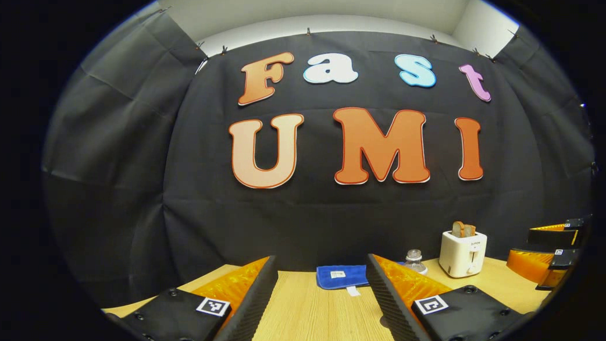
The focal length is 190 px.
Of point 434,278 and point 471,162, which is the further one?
point 471,162

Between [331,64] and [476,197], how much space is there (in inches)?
35.82

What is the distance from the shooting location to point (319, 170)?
0.668m

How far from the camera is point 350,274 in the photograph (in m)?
0.547

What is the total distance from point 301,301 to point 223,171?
0.611 m

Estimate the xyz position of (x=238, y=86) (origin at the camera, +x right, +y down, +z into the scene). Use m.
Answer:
(-0.317, -0.453, 0.773)

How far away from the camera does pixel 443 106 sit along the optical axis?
586 mm

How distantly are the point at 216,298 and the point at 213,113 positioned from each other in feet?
2.879

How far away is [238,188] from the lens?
2.288ft

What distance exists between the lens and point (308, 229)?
2.144 ft

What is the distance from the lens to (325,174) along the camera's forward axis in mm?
664

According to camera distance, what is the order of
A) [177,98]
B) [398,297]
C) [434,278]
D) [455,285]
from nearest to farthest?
[398,297] < [455,285] < [434,278] < [177,98]

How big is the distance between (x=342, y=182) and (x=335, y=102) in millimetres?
360

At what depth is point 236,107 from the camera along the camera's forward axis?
29.95 inches

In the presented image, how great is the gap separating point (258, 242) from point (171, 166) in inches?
20.89

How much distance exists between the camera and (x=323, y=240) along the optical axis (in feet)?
2.105

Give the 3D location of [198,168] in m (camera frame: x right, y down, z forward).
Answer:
(-0.451, -0.015, 0.708)

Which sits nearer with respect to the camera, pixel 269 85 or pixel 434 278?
pixel 434 278

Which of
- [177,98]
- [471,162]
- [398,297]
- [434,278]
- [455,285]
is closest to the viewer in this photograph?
[398,297]

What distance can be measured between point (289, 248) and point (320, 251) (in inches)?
4.78

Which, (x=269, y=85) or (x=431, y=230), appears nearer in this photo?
(x=431, y=230)

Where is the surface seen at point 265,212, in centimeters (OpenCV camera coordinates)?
(-14.4, 17.9, 67.8)

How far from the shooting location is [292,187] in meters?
0.676
